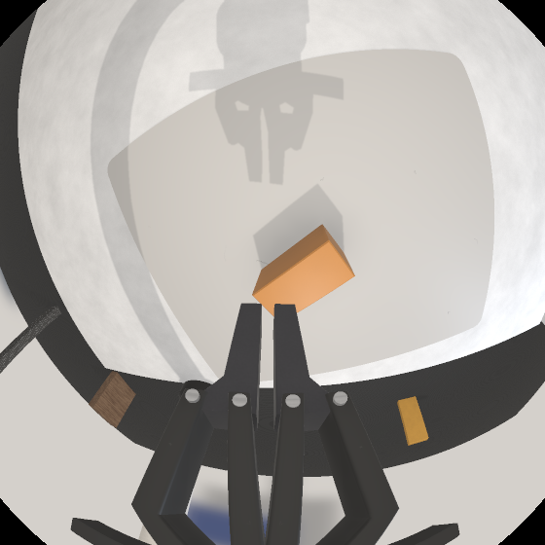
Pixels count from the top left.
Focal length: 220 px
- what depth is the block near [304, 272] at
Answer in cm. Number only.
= 14.8
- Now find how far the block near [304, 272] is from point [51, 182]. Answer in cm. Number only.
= 36.7
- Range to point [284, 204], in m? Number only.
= 0.174
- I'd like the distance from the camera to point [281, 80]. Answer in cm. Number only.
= 12.7
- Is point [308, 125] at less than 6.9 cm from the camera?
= No
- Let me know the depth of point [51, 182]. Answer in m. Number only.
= 0.182
